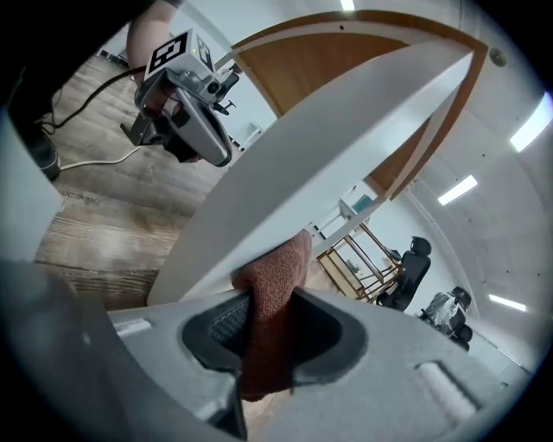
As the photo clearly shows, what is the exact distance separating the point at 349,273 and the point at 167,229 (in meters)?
1.788

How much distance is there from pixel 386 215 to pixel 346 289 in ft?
10.448

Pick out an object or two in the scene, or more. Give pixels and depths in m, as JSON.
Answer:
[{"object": "reddish-brown cloth", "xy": [280, 268], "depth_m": 0.096}]

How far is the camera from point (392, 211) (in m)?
3.058

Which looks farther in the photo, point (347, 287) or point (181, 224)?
point (347, 287)

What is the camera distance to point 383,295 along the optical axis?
1050mm

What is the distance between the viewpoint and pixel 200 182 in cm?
60.9

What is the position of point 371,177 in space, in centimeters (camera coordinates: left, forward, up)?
(-54.4, 64.9, 26.6)

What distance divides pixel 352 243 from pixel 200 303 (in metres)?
1.550

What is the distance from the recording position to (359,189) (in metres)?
3.608

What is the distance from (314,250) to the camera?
0.726 metres

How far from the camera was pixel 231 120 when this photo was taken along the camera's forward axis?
2.482 metres

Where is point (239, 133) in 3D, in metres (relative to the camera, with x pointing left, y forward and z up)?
(0.969, 2.842, 2.250)

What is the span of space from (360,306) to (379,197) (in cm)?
76.1

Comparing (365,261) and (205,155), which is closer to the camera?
(205,155)

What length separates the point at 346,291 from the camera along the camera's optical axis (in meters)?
1.219

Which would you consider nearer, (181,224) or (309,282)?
(181,224)

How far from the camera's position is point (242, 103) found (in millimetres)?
2264
